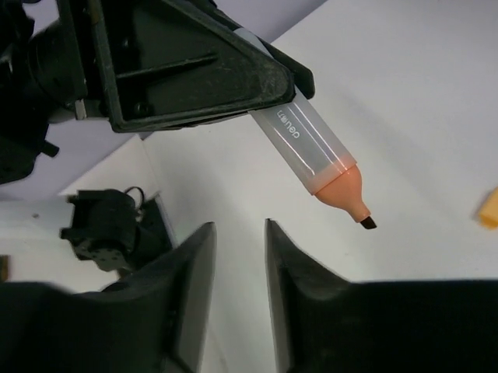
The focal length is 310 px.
Operator: Would moving the gripper 40 millimetres in its pointing direction leave it still before the yellow cap seen at 486,210? True or false?
Robot: True.
Operator: Is the arm lined up on the highlighter, give or take 30 millimetres? True or false?
Robot: False.
Operator: Along the viewing direction, how far away is the highlighter (mm)? Just the number.
Robot: 124
Operator: Should the hand be moved left or right to match up with the yellow cap seen at 486,210?
Robot: right
